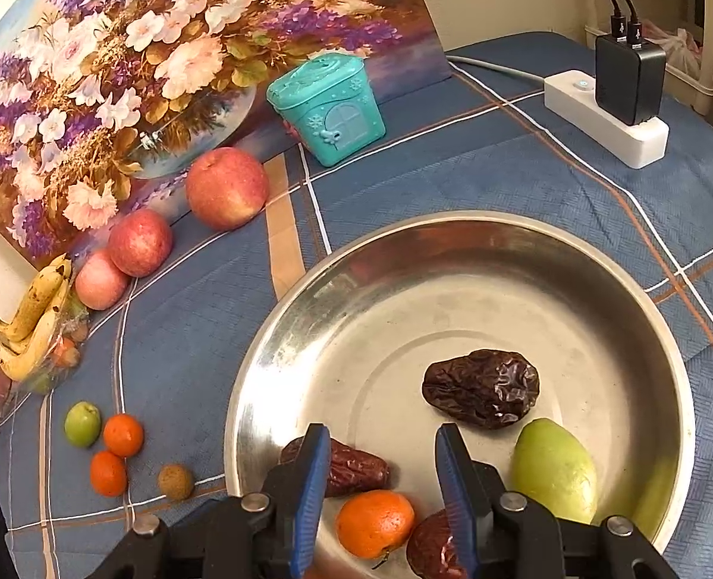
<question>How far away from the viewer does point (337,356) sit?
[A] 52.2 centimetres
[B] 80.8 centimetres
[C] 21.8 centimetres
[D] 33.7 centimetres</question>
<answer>[C]</answer>
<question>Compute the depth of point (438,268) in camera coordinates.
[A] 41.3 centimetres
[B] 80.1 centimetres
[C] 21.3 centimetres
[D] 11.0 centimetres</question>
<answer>[C]</answer>
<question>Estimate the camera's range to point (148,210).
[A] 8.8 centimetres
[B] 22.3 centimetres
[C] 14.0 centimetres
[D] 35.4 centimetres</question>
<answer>[D]</answer>
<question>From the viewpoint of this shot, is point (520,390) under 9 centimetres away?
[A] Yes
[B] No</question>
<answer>[B]</answer>
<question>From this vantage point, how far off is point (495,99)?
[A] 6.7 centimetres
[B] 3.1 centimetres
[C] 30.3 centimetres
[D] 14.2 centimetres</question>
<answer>[C]</answer>
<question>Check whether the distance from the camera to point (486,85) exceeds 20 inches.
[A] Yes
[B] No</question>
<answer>[B]</answer>
